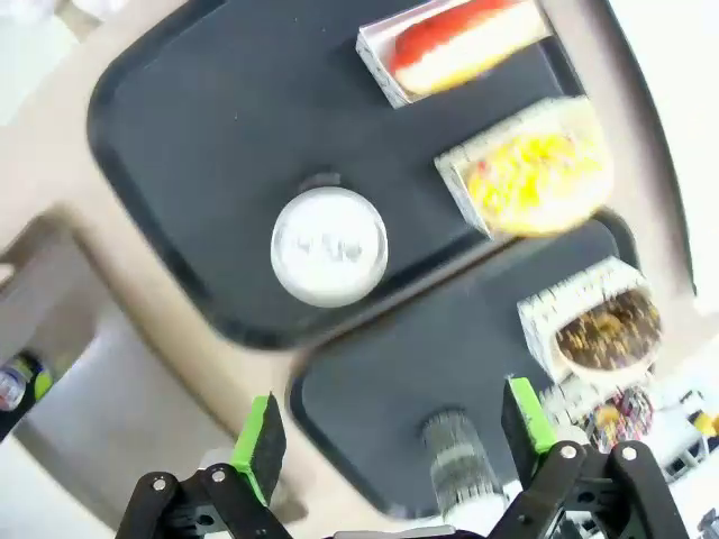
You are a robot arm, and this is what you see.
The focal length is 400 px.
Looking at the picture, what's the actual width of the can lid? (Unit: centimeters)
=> 5.1
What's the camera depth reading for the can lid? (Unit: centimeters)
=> 17.1
